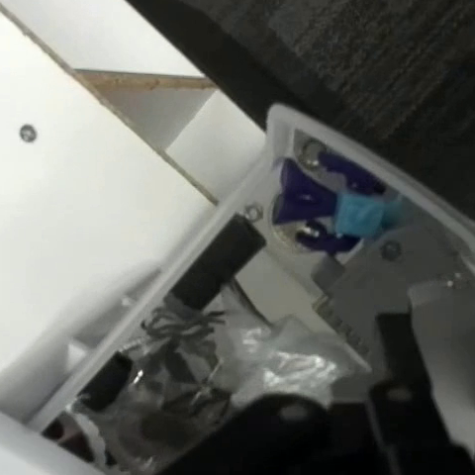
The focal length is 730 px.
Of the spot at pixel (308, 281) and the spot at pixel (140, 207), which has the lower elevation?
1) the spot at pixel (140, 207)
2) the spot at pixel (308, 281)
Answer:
1
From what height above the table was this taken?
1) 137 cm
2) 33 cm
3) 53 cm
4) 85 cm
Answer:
2
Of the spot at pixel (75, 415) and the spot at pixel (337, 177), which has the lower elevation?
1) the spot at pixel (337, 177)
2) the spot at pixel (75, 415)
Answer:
1
